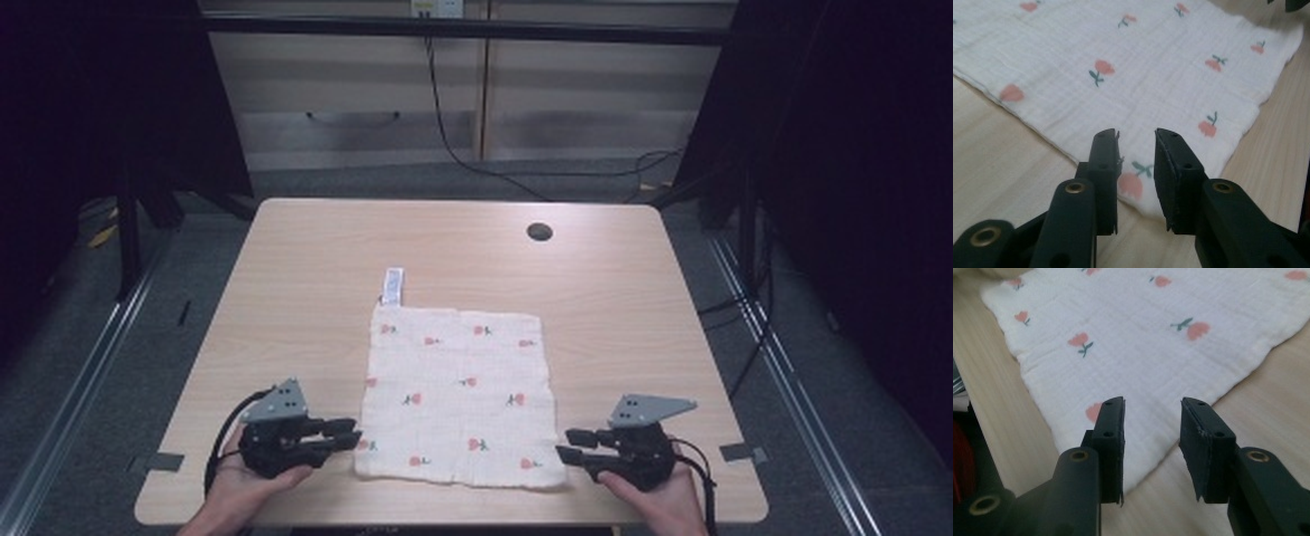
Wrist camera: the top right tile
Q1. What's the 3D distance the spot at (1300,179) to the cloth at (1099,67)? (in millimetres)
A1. ~172 millimetres

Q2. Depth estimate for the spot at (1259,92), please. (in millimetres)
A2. ~233 millimetres

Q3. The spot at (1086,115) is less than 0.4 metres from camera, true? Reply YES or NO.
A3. YES

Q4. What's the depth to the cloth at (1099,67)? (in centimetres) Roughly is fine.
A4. ~20 centimetres

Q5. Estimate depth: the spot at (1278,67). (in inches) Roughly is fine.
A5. ~11 inches

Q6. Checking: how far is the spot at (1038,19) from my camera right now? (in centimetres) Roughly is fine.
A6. ~22 centimetres

